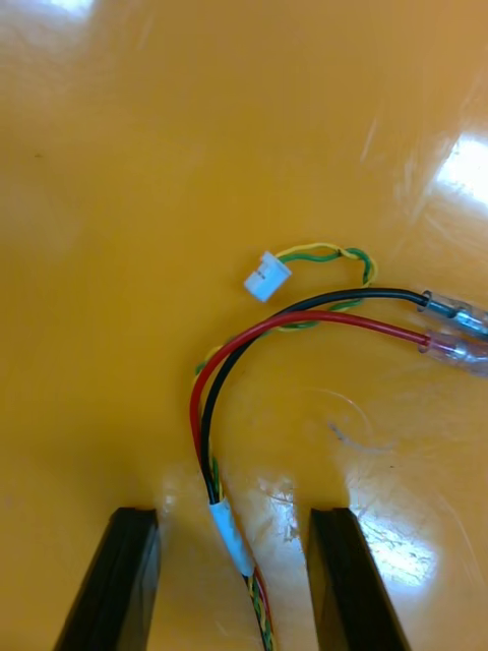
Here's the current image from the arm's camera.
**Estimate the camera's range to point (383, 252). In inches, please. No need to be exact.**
3 in

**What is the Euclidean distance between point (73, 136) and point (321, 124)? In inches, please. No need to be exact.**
2 in

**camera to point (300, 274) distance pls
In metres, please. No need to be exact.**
0.08 m

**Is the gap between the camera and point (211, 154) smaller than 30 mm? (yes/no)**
No

